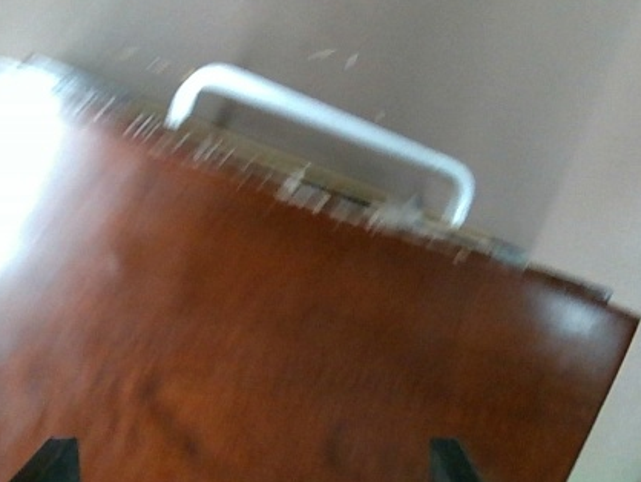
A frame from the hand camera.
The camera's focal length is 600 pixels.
depth at the spot at pixel (626, 238) (m): 0.556
depth reading for the spot at pixel (167, 458) (m): 0.258
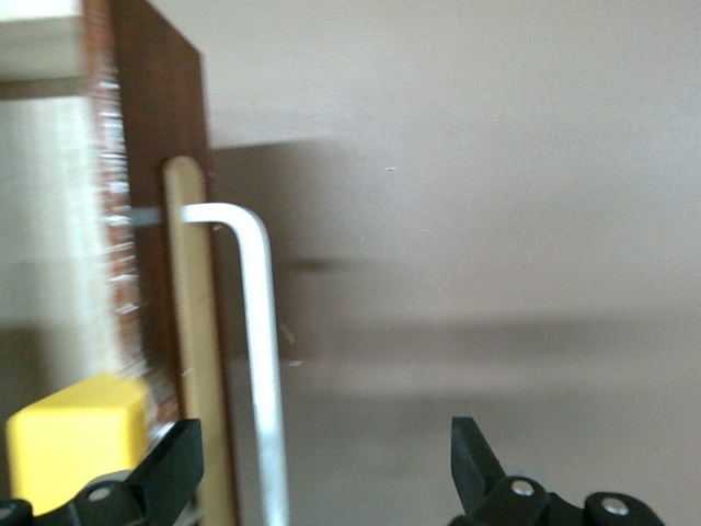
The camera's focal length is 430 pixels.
depth at the block at (70, 439) (m): 0.153
depth reading for the spot at pixel (35, 101) (m): 0.224
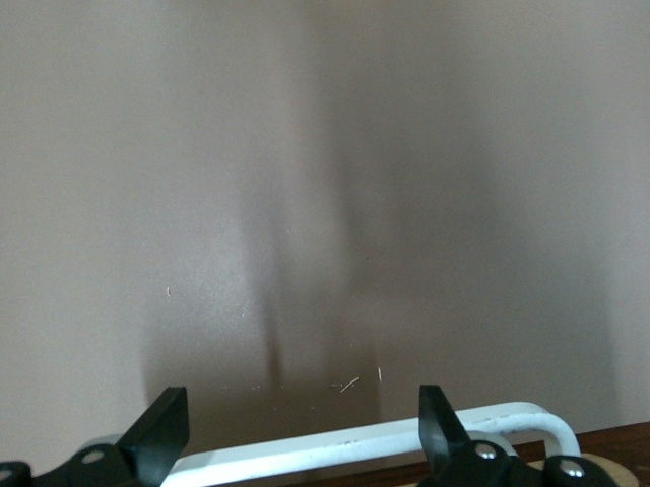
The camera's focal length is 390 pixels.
depth at the spot at pixel (120, 470) (m): 0.098
depth reading for the spot at pixel (259, 324) (m): 0.289
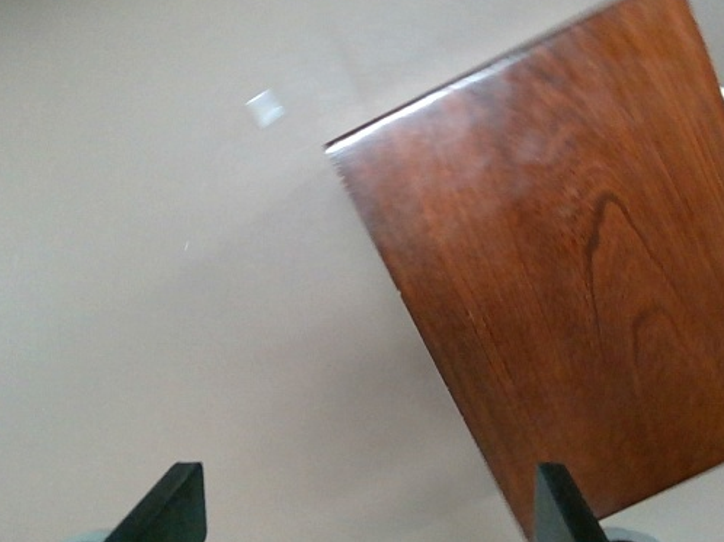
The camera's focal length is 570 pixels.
depth at the box at (590, 243) (m): 0.379
depth reading for the spot at pixel (377, 442) (m): 0.639
